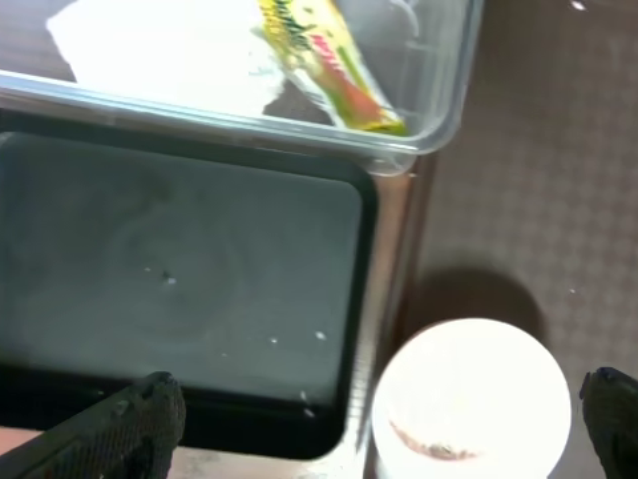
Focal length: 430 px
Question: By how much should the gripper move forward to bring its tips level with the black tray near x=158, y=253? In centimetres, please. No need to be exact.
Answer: 19 cm

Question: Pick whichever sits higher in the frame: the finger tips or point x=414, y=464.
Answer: the finger tips

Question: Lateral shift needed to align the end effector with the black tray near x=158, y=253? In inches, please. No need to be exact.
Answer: left by 6 in

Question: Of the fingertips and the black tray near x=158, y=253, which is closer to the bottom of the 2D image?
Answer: the fingertips

